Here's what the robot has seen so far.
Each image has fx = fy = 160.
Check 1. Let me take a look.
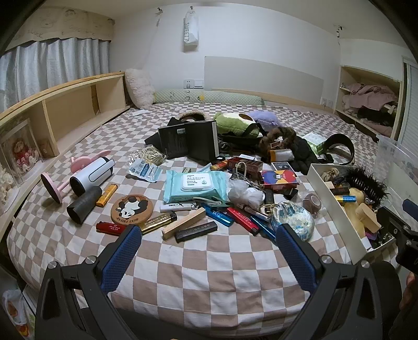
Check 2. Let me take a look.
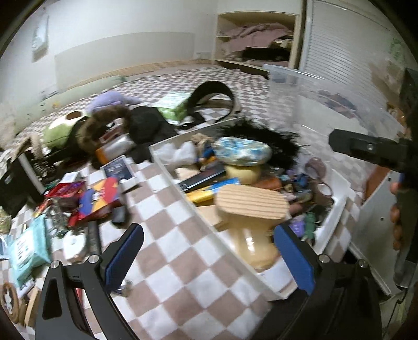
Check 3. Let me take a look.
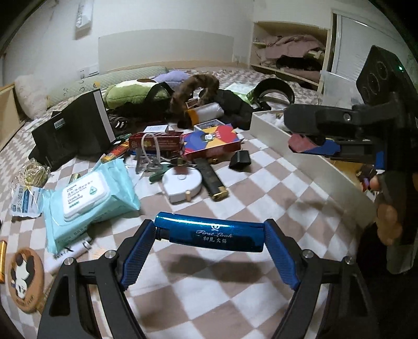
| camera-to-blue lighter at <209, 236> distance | 0.104 m |
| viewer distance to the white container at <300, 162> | 0.246 m |
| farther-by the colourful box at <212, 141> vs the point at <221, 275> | 0.121 m |
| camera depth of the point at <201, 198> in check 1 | 0.328 m |
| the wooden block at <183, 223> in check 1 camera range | 0.282 m |
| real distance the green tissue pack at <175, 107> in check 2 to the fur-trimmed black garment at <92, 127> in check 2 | 0.248 m |
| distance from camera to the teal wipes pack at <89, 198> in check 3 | 0.145 m |
